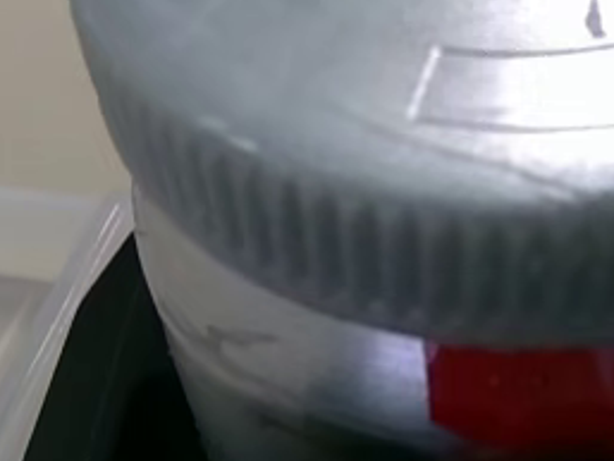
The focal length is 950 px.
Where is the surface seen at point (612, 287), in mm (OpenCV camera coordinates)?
(17, 3, 52)

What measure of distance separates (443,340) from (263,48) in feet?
0.069

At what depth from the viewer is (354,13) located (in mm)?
57

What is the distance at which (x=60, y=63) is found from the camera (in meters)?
0.339

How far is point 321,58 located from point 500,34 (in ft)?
0.036

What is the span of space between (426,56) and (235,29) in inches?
0.47

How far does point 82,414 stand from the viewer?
8.1 centimetres

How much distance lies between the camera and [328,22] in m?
0.057

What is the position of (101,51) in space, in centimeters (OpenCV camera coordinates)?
(-1.3, -1.2, 6.2)

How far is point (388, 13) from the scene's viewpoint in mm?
57

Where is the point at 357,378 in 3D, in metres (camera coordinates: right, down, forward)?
(0.004, 0.010, 0.065)

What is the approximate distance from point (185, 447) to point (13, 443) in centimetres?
15.1

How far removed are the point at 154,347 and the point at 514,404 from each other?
34 mm

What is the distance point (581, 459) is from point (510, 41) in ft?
0.097

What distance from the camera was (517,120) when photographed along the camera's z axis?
0.169 feet

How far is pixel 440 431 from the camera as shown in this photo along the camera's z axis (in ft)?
0.215

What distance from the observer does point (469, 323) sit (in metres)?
0.056

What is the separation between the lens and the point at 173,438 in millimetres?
86
